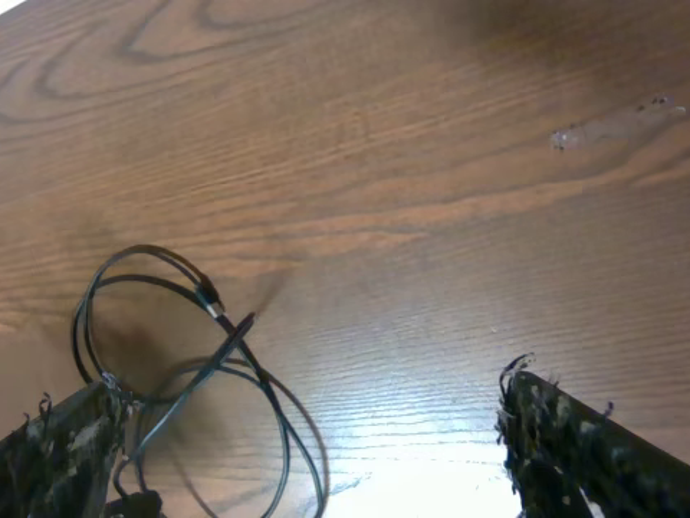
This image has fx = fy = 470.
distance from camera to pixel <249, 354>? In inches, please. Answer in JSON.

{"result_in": 16.1}

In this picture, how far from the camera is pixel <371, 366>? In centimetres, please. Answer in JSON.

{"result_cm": 38.2}

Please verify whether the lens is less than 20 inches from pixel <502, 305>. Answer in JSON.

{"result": true}

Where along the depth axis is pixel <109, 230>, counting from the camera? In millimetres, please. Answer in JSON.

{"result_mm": 446}

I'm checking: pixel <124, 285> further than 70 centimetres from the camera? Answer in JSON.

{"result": false}

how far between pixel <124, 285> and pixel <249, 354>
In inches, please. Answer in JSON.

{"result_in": 5.8}

